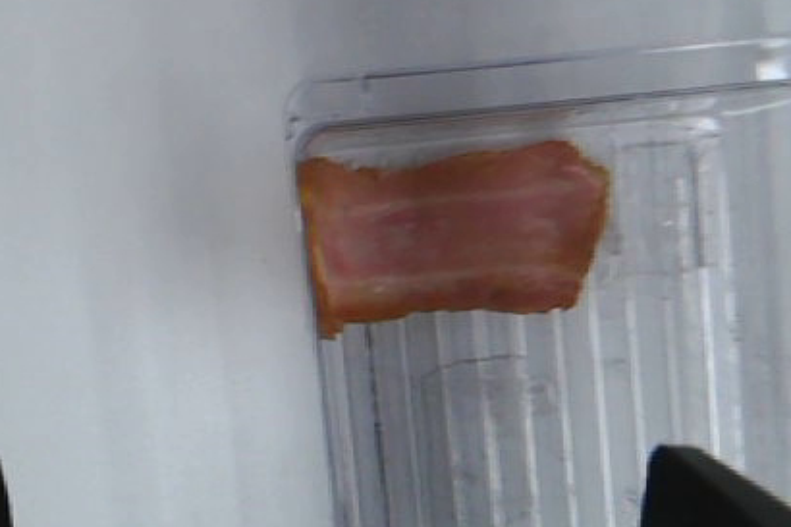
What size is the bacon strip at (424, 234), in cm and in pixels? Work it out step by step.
Actual size ≈ 8.6 cm
Edges: (310, 249), (604, 213)
Apparent size = sqrt((604 - 310)^2 + (249 - 213)^2) = 296 px
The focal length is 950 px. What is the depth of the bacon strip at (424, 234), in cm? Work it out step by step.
Distance = focal length * actual size / apparent size = 950 * 8.6 / 296 = 27.6 cm
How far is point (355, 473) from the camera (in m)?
0.283
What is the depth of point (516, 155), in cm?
27.2
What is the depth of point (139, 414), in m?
0.279
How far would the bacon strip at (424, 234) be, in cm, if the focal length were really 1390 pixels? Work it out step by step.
Distance = focal length * actual size / apparent size = 1390 * 8.6 / 296 = 40.4 cm
